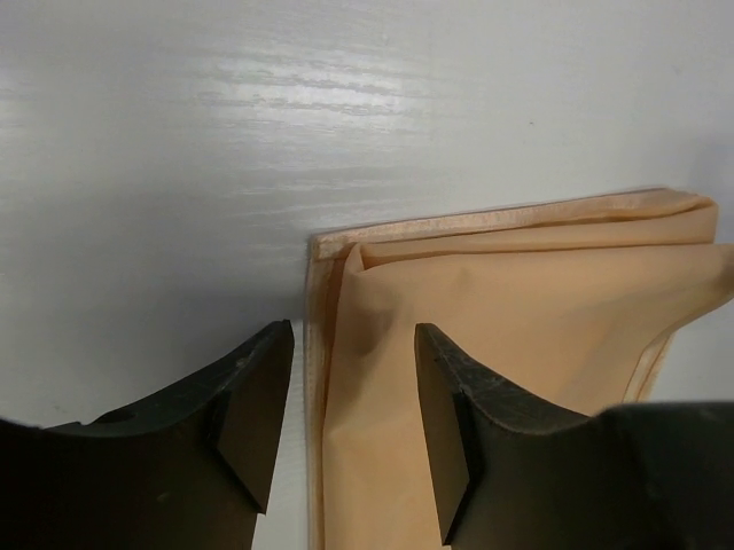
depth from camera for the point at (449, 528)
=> about 9.4cm
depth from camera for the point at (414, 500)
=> about 21.6cm
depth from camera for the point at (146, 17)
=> about 10.2cm
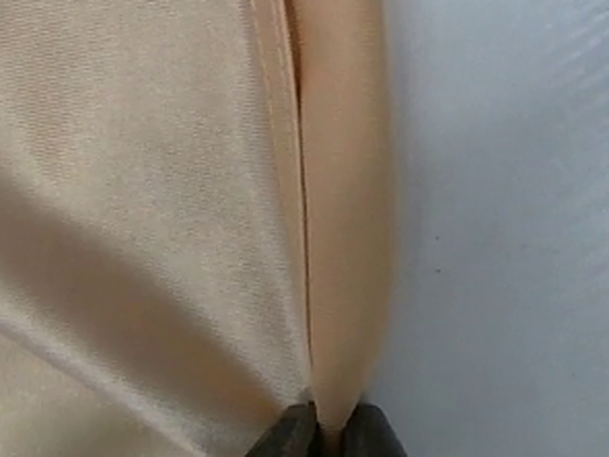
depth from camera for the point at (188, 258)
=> about 13.5cm
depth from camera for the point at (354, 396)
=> about 14.1cm
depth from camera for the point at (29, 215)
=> about 13.5cm
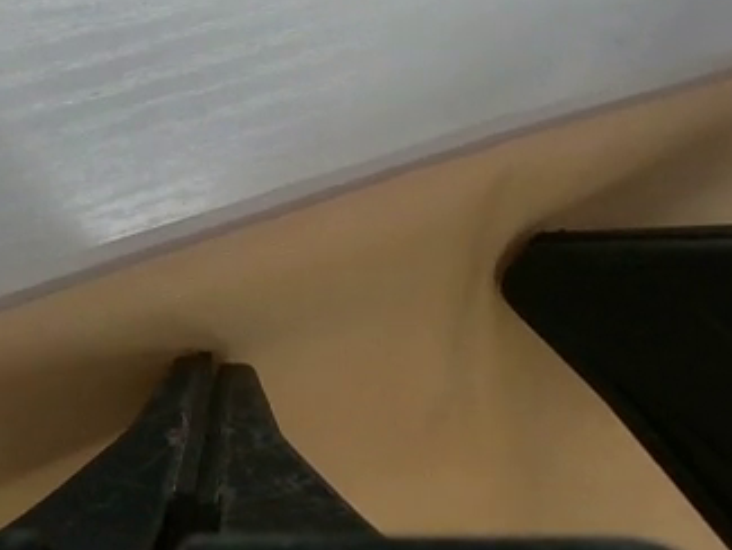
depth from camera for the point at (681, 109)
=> about 19.5cm
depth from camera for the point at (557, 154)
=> about 17.9cm
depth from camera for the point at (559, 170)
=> about 18.0cm
